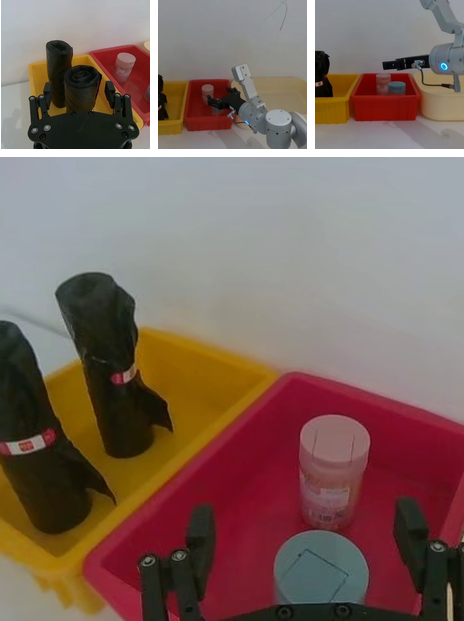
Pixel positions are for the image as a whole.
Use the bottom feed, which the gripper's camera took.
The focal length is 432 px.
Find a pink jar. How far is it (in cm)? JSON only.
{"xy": [332, 468], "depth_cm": 29.0}
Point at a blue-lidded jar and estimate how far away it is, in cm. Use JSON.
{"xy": [322, 571], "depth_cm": 22.1}
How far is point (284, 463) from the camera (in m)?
0.39
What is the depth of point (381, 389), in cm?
37.0
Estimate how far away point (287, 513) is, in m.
0.35
